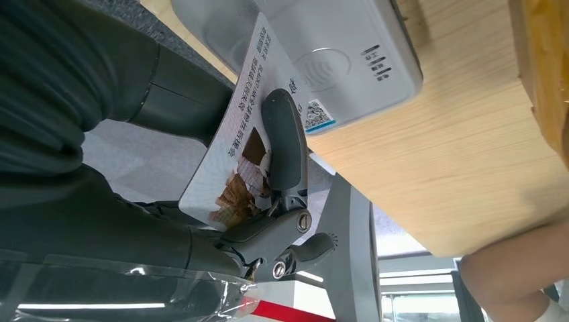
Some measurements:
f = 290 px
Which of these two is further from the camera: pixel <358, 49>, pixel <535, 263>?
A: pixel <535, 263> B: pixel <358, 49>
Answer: A
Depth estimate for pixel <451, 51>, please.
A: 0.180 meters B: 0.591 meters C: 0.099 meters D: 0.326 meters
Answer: A
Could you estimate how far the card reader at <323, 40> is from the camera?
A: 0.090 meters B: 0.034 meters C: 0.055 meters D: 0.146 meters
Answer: D
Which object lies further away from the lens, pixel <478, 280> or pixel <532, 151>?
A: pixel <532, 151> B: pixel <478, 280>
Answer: B
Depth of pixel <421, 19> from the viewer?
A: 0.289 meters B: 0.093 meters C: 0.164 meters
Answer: C
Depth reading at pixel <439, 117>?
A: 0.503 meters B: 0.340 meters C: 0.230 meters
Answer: C
